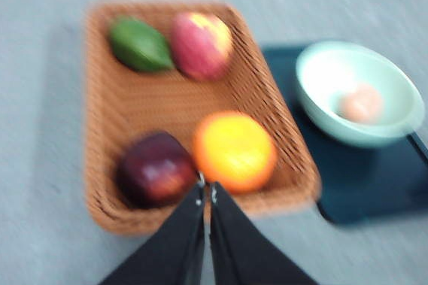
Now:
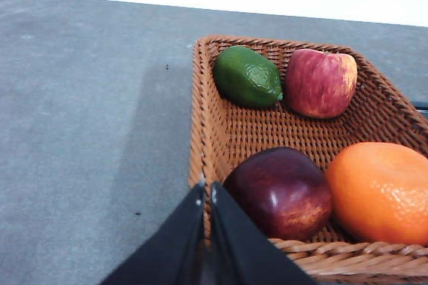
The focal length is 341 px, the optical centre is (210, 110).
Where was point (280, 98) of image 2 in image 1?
[169, 65]
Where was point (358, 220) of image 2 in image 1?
[210, 178]
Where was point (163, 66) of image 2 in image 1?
[65, 28]
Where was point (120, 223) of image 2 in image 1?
[43, 198]
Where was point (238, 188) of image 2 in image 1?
[123, 171]
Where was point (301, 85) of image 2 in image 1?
[185, 55]
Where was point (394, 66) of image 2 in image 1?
[283, 2]
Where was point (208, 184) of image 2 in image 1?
[98, 177]
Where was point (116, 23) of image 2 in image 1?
out of view
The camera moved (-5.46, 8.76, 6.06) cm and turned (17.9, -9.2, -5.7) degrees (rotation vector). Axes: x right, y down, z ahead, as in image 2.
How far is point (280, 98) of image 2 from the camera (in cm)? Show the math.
Same point in image 1: (169, 65)
Lens distortion: small
Corrected for the turn = (169, 65) rotated by (-17.9, 9.2, 5.7) degrees = (224, 171)
Disparity in y = 171 - 98 = 73 px
Pixels from centre = 171 - 110 = 61 px
Depth = (focal length * move down - pixels from centre * move ahead) / disparity = (341 * 8.76 - 61 * 6.06) / 73 = (2987.16 - 369.66) / 73 = 2617.5 / 73 = 35.9 cm
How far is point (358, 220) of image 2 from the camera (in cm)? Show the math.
Same point in image 1: (210, 178)
Lens distortion: small
Corrected for the turn = (210, 178) rotated by (-17.9, 9.2, 5.7) degrees = (255, 305)
Disparity in x = 255 - 358 = -103 px
Pixels from centre = 255 - 210 = 45 px
Depth = (focal length * move right - pixels from centre * move ahead) / disparity = (341 * (-5.46) - 45 * 6.06) / (-103) = (-1861.86 - 272.7) / (-103) = -2134.56 / (-103) = 20.7 cm
